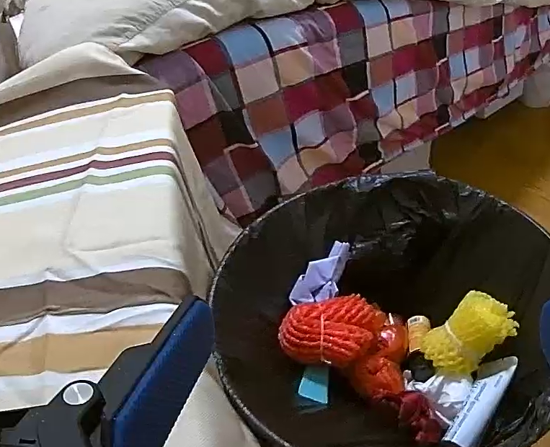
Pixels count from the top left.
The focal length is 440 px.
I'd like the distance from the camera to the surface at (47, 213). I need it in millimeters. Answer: Close to 292 mm.
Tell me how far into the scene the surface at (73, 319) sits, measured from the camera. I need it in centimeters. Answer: It's about 21.9 cm away.
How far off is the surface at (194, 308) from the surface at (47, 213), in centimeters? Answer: 23.0 cm or so.
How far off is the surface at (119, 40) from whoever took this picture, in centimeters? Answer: Its depth is about 50.7 cm.
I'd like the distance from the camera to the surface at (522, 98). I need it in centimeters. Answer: 148.3 cm from the camera.
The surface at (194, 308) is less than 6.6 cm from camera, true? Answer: Nope.
